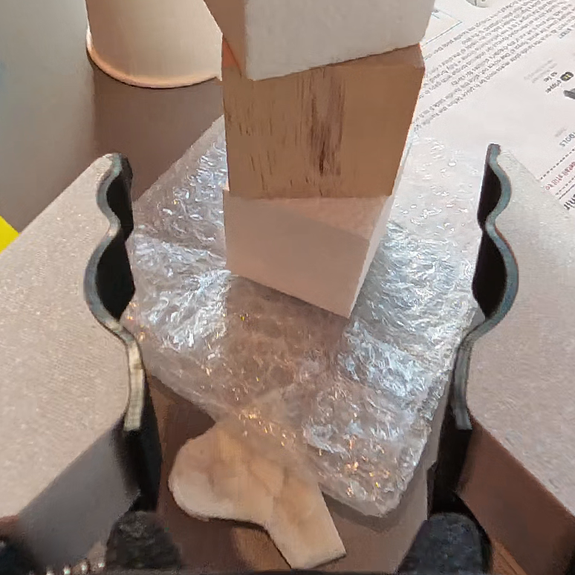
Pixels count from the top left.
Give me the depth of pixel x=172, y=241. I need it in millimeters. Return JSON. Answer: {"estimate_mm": 220}
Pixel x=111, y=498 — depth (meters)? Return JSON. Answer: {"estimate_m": 0.077}
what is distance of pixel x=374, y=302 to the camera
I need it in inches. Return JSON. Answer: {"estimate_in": 8.6}
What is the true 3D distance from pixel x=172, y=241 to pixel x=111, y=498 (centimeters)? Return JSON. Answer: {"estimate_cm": 15.2}
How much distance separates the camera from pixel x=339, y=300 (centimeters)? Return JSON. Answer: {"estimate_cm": 20.6}
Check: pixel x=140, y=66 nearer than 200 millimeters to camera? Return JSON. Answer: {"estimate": false}
